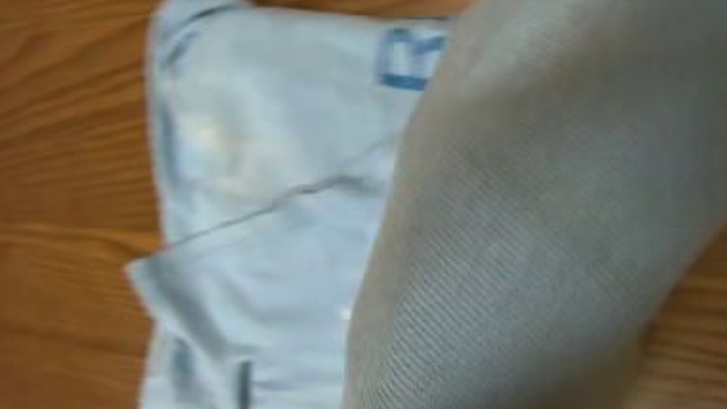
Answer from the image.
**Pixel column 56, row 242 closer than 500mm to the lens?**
yes

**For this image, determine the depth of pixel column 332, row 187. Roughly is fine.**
29cm

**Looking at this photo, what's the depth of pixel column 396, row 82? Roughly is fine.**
26cm

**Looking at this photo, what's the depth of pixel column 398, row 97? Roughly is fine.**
26cm

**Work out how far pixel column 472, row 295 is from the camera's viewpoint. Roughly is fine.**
8cm

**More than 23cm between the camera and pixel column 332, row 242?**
yes

